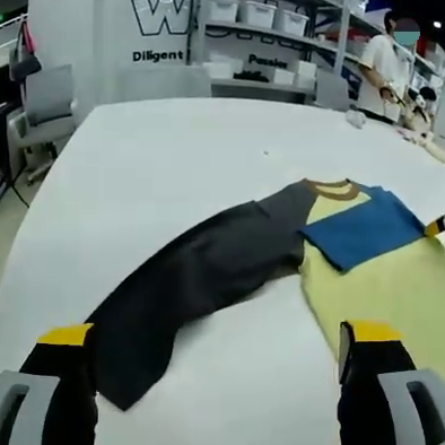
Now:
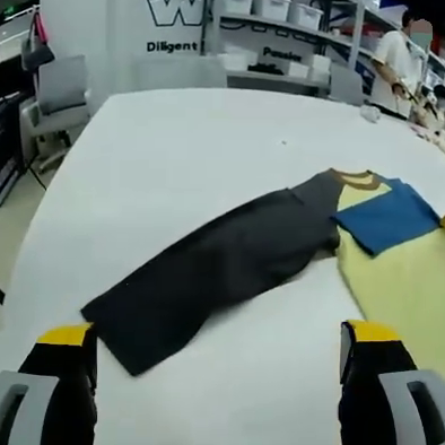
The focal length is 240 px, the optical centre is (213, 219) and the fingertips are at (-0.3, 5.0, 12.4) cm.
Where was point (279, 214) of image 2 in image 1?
[245, 227]
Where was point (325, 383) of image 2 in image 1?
[314, 390]
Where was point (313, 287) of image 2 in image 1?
[274, 305]
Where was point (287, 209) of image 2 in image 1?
[253, 223]
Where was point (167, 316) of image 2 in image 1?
[147, 333]
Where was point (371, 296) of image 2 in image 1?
[341, 312]
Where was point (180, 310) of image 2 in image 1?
[157, 325]
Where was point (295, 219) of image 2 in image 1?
[259, 234]
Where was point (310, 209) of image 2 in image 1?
[277, 222]
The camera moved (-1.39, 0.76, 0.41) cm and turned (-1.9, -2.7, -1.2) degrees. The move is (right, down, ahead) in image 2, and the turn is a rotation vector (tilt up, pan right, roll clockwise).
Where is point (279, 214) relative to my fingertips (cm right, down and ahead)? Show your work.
In image 1: (245, 227)
Lens distortion: too large to triangulate
Depth ≈ 31.4 cm
Right of the camera ≈ 8.9 cm
Down from the camera ≈ -0.8 cm
From the fingertips = (right, down, depth) - fingertips = (8.9, -0.8, 31.4) - (-0.3, 5.0, 12.4) = (9.2, -5.8, 19.0) cm
Between the fingers? no
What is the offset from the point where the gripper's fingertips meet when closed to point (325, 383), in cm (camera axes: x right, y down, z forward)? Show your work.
In image 1: (314, 390)
Lens distortion: too large to triangulate
Depth ≈ 16.1 cm
Right of the camera ≈ 10.1 cm
Down from the camera ≈ 14.7 cm
From the fingertips = (right, down, depth) - fingertips = (10.1, 14.7, 16.1) - (-0.3, 5.0, 12.4) = (10.4, 9.7, 3.7) cm
Between the fingers? no
